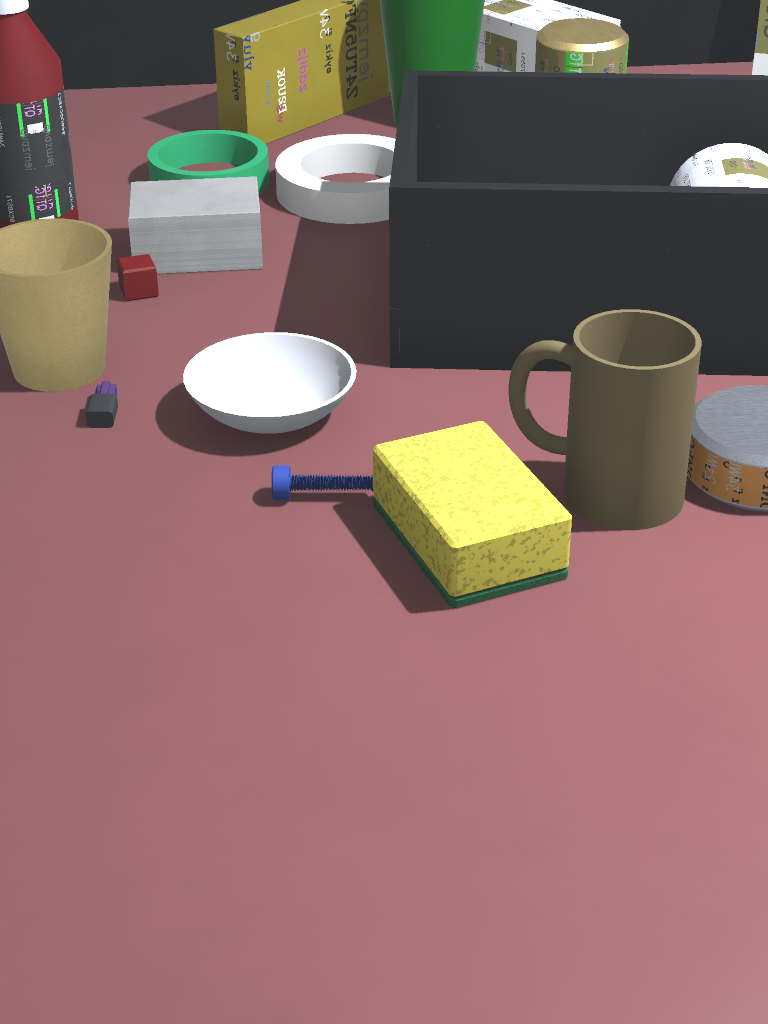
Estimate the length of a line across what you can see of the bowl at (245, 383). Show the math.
Actual size ≈ 9.8 cm
Edges: (184, 383), (352, 383)
Size in pixels = 352 - 184 = 168 px
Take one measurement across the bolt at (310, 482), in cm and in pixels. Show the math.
Actual size ≈ 5.5 cm
Edges: (271, 482), (372, 482)
Size in pixels = 372 - 271 = 101 px
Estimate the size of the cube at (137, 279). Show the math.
Actual size ≈ 2.8 cm
Edges: (134, 256), (140, 298)
Size in pixels = sqrt((140 - 134)^2 + (298 - 256)^2) = 42 px
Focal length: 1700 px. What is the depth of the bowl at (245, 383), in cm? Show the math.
Depth = focal length * actual size / size in pixels = 1700 * 9.8 / 168 = 99.2 cm
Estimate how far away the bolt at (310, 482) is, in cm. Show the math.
Depth = focal length * actual size / size in pixels = 1700 * 5.5 / 101 = 92.6 cm
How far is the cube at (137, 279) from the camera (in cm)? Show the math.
Depth = focal length * actual size / size in pixels = 1700 * 2.8 / 42 = 113.3 cm
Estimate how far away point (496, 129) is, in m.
1.166
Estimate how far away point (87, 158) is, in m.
1.342
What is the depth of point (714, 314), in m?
1.024
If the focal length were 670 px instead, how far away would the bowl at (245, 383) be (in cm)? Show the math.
Depth = focal length * actual size / size in pixels = 670 * 9.8 / 168 = 39.1 cm
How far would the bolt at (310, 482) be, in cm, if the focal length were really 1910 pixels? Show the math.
Depth = focal length * actual size / size in pixels = 1910 * 5.5 / 101 = 104.0 cm
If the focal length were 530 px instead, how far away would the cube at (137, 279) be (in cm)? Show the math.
Depth = focal length * actual size / size in pixels = 530 * 2.8 / 42 = 35.3 cm
